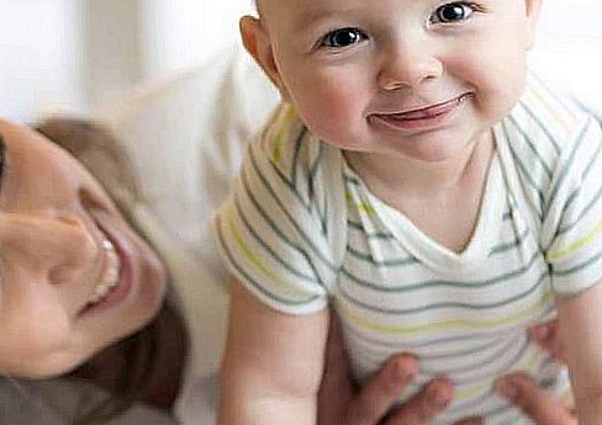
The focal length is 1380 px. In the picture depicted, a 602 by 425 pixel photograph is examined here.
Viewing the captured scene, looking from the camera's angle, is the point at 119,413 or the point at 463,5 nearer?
the point at 463,5

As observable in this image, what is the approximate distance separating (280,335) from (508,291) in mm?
113

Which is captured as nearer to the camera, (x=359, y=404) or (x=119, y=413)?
(x=359, y=404)

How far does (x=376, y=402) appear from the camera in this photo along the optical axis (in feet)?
2.51

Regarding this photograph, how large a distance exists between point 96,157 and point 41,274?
0.56ft

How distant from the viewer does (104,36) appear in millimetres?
2482

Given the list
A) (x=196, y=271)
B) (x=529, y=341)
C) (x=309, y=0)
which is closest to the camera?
(x=309, y=0)

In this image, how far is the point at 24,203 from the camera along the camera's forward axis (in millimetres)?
787

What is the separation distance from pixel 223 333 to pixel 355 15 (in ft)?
1.17

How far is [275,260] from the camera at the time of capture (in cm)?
67

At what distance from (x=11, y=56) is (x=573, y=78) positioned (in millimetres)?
1182

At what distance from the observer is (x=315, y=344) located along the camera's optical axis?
685 mm

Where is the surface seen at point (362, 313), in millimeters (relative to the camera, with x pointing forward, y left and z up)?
(690, -31, -51)

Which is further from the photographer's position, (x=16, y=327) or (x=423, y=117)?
(x=16, y=327)

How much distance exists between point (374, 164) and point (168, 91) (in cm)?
35

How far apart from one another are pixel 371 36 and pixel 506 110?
0.24 feet

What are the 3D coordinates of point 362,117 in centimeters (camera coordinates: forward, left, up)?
(58, -3, 4)

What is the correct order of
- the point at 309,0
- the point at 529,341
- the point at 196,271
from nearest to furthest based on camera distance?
1. the point at 309,0
2. the point at 529,341
3. the point at 196,271

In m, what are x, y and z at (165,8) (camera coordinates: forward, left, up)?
(2.35, 0.23, 0.35)

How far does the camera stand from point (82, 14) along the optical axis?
8.19 ft

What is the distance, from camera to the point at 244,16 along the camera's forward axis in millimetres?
631

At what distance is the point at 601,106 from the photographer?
1793 mm

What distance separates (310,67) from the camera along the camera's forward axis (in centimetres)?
57
